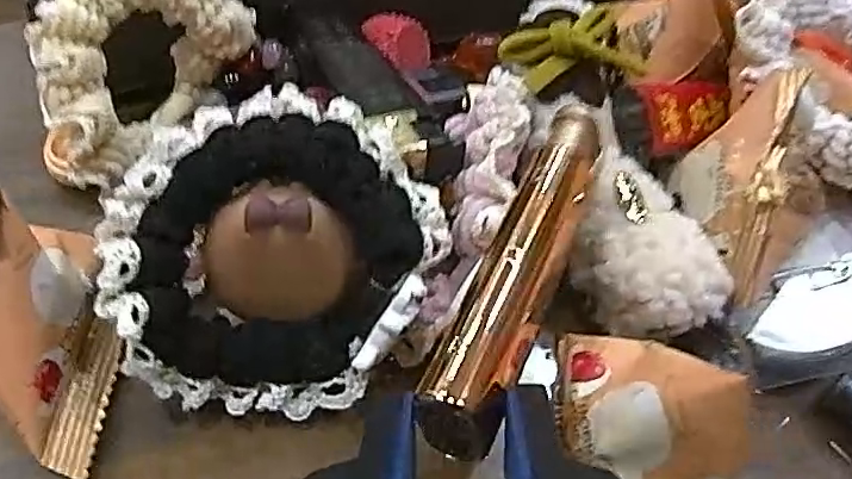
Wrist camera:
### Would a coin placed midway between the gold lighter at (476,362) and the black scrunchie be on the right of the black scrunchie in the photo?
yes

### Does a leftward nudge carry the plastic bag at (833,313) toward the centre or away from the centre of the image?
toward the centre

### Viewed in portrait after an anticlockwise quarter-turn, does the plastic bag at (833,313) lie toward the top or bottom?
top

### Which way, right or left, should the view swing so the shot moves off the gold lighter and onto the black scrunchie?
left

